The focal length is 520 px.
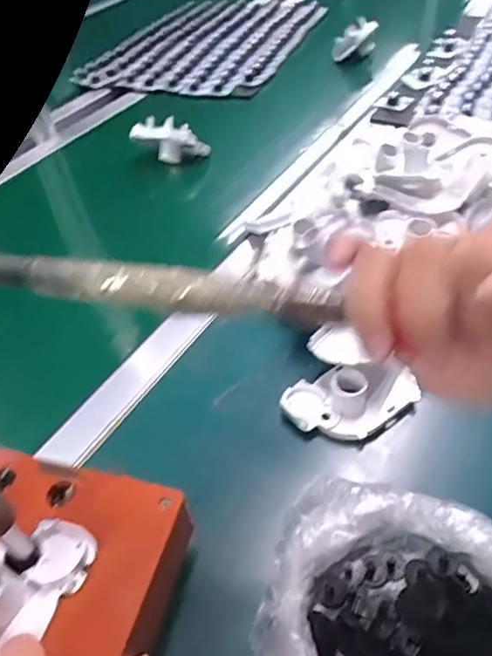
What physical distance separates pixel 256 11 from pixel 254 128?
0.359 meters

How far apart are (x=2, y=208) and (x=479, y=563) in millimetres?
894

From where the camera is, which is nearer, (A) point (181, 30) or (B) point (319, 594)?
(B) point (319, 594)

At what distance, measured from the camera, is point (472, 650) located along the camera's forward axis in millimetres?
292

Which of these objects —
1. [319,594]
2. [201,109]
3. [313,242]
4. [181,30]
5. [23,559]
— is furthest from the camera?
[181,30]

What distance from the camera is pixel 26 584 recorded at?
28.1cm

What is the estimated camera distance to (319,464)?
419mm

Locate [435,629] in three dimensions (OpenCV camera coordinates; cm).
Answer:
(11.3, 18.0, 30.5)

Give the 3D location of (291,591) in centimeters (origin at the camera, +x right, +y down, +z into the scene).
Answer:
(2.8, 15.9, 31.1)

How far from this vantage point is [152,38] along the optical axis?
1006mm

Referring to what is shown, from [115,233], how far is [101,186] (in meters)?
0.097

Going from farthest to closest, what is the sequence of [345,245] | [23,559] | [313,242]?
[313,242]
[23,559]
[345,245]

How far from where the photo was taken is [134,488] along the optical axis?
320mm

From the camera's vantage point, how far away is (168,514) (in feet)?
1.026

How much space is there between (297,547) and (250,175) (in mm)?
765

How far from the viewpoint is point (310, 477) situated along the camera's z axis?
0.415 metres

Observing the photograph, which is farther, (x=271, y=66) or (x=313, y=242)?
(x=271, y=66)

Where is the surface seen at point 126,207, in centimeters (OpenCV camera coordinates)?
(-22.4, -22.7, 98.2)

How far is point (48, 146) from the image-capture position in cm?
82.1

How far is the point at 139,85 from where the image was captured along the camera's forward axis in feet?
2.946

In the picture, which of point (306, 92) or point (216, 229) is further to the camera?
point (216, 229)

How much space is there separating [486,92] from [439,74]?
101 mm

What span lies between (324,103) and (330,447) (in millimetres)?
718
